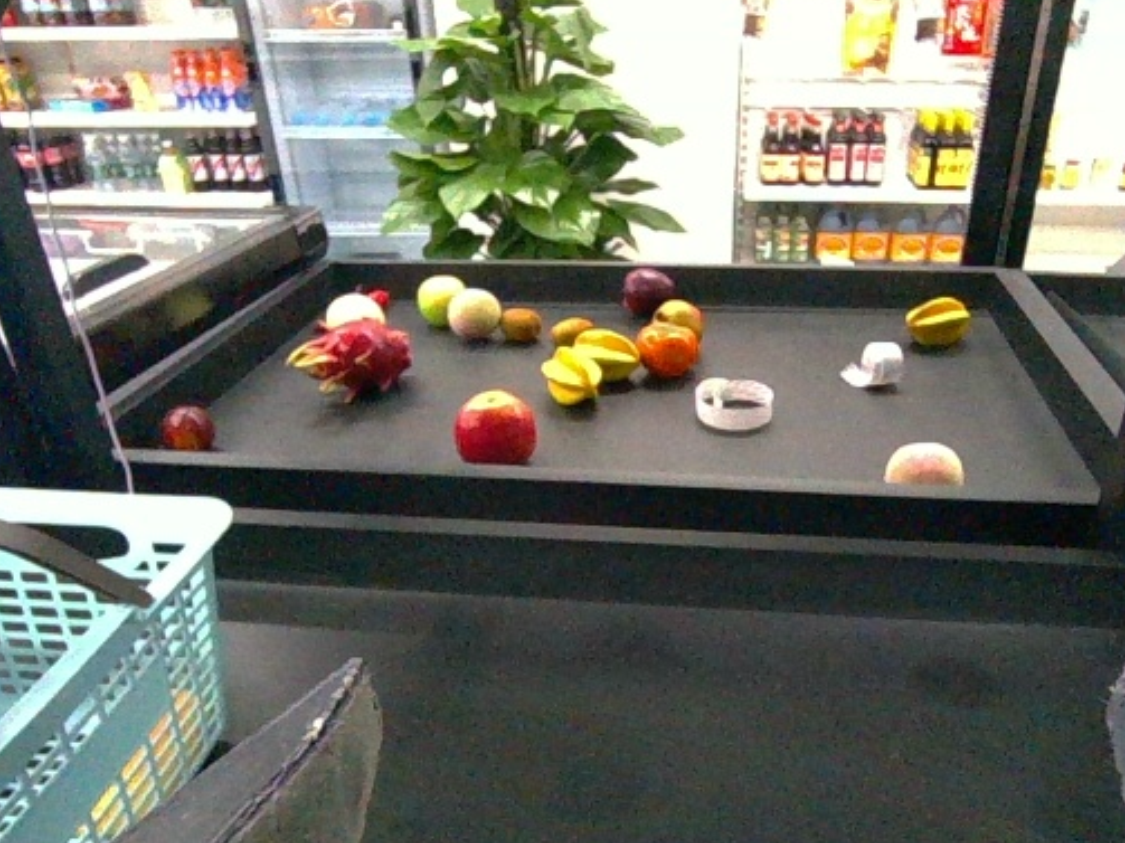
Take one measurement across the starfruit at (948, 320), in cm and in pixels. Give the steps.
Physical size ≈ 8.7 cm
Opposite edges: (911, 333), (969, 313)
Size in pixels = √((969 - 911)² + (333 - 313)²) = 61 px
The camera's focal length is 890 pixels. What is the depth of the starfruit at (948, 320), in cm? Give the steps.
Distance from the camera = focal length · physical size / size in pixels = 890 · 8.7 / 61 = 126.9 cm
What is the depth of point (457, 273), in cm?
153.4
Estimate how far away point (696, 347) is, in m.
1.255
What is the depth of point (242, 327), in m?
1.233
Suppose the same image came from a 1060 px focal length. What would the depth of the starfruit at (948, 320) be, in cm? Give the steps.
Distance from the camera = focal length · physical size / size in pixels = 1060 · 8.7 / 61 = 151.2 cm
